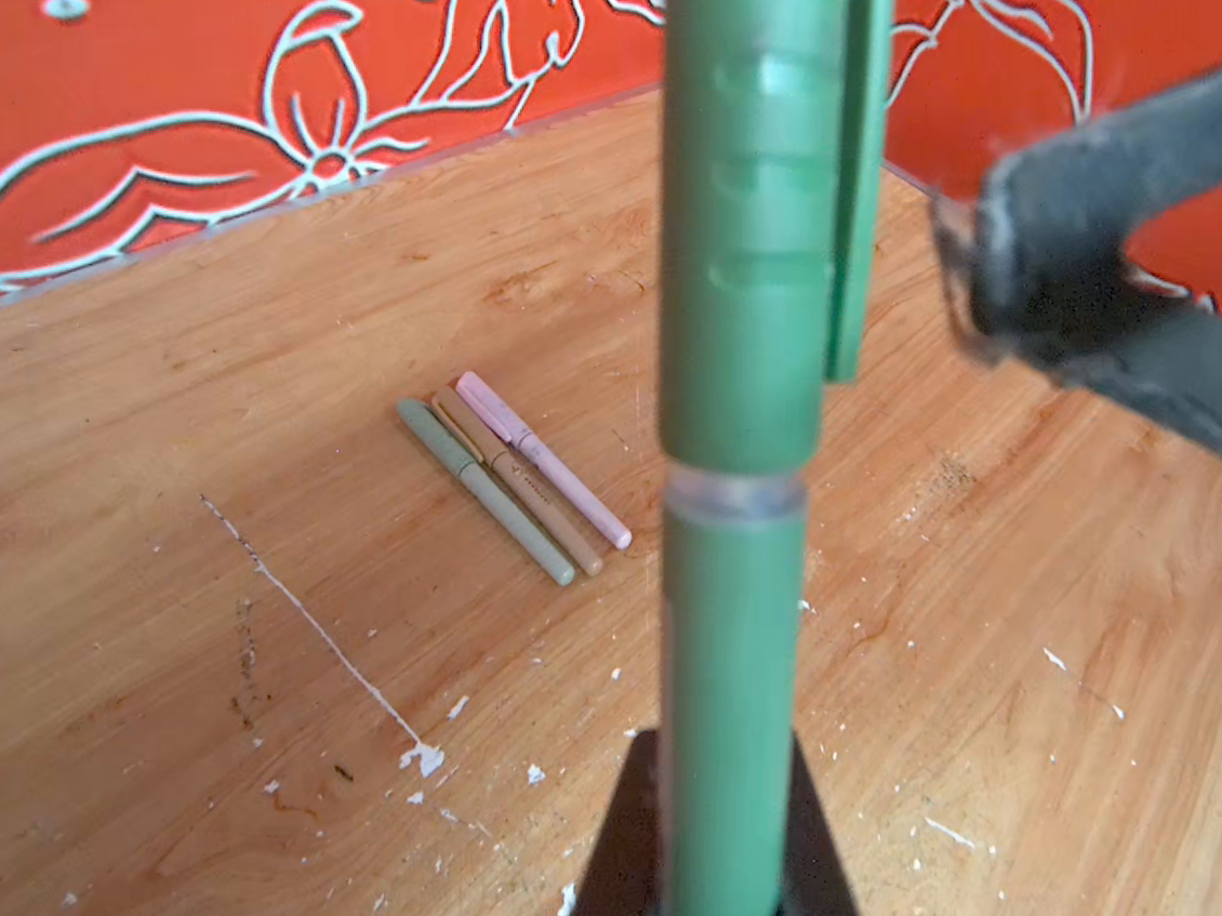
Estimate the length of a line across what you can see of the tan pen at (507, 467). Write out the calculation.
Real span ≈ 13.4 cm
Endpoints: (438, 391), (599, 569)
Span in the image = √((599 − 438)² + (569 − 391)²) = 240 px
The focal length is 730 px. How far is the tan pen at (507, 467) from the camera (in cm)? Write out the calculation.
Depth = focal length × real span ÷ span in the image = 730 × 13.4 ÷ 240 = 40.8 cm
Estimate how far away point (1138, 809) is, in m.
0.324
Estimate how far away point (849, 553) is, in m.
0.392
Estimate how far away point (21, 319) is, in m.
0.418
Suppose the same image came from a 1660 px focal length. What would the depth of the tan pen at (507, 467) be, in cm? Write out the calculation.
Depth = focal length × real span ÷ span in the image = 1660 × 13.4 ÷ 240 = 92.7 cm
